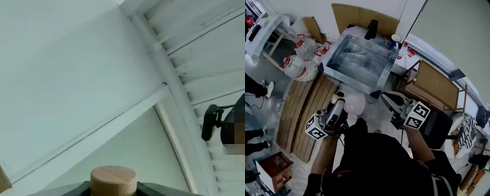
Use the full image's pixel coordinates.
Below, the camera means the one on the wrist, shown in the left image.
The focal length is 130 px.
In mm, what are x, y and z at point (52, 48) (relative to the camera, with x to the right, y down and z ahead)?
(-473, -350, 845)

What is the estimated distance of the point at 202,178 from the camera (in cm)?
159.1

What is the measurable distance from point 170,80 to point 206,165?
1317 mm

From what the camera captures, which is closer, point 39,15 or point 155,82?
point 39,15

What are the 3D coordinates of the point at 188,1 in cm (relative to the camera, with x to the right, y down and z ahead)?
(80.1, -117.1, 140.0)

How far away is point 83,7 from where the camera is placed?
1.22 m

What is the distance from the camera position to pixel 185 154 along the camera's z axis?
5.419ft

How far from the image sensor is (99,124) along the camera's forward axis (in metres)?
0.89

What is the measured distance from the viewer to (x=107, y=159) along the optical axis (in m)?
1.02

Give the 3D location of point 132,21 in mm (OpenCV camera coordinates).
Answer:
(135, -1025, 1733)

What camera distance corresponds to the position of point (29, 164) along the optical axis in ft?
1.70

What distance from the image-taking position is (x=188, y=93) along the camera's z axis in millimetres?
1770

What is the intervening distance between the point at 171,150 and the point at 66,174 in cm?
134.7

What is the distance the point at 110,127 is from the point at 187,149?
1.28 meters

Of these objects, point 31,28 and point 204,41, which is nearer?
point 31,28

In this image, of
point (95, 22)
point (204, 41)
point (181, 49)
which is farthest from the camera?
point (181, 49)

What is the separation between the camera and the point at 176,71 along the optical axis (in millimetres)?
1782

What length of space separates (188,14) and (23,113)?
1.91 meters

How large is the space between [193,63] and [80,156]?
1653 mm

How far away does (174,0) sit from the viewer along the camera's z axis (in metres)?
1.50

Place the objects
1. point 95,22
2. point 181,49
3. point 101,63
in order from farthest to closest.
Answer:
point 181,49 > point 95,22 > point 101,63

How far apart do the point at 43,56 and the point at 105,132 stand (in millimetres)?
647

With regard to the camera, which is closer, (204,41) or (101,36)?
(101,36)
